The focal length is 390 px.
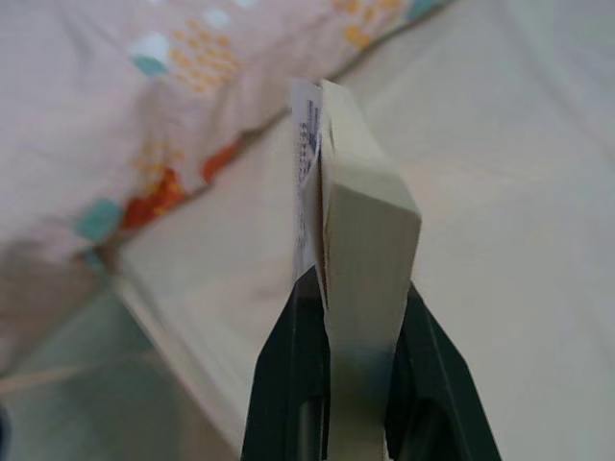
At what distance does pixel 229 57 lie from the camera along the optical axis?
30.5cm

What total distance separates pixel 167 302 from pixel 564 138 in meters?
0.355

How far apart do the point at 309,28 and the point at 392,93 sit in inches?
4.23

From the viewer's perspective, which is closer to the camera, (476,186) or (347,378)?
(347,378)

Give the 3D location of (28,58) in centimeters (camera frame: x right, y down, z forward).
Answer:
(-19.6, -11.9, 27.2)

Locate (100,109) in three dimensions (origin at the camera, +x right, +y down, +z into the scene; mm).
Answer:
(-145, -82, 270)

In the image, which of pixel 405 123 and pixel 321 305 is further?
pixel 405 123

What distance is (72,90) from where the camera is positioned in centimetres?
26.9

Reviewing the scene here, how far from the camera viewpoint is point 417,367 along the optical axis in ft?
0.216

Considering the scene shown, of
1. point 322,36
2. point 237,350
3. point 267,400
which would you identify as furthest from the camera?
point 322,36

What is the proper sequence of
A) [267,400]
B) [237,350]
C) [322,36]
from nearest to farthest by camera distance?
[267,400], [237,350], [322,36]

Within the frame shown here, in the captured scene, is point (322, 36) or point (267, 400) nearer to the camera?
point (267, 400)

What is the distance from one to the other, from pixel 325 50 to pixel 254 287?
22.6 cm

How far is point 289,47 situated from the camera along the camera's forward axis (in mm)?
333

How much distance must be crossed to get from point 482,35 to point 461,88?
0.283 feet

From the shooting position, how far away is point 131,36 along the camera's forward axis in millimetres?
281

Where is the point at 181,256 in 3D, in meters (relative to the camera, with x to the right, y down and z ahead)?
(-0.105, 0.025, 0.321)

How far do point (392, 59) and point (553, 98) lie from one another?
16.1 cm

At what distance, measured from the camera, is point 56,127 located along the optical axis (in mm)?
265

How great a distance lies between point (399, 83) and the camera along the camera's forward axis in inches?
15.76

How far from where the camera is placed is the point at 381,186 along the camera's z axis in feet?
0.215

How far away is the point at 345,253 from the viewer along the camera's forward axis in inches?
2.50

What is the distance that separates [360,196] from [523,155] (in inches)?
12.66
